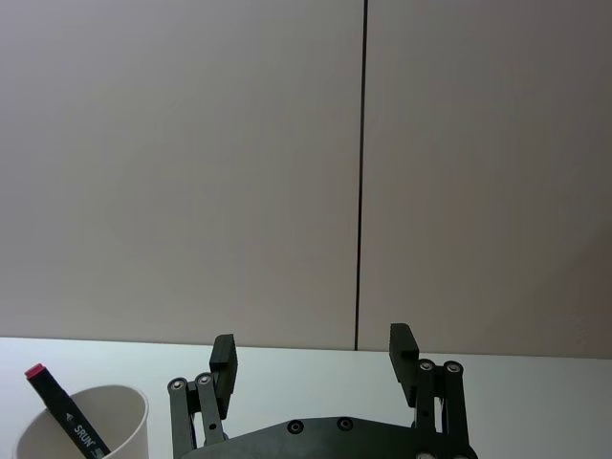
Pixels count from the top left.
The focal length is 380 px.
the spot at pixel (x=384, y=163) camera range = 18 inches.
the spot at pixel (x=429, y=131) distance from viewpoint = 18 inches.
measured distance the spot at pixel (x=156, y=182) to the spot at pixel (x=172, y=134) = 3 inches.
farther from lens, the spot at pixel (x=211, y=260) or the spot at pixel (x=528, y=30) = The spot at pixel (x=211, y=260).
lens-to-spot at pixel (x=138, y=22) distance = 17 inches.
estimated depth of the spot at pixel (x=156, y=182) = 20 inches.
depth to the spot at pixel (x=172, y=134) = 19 inches.
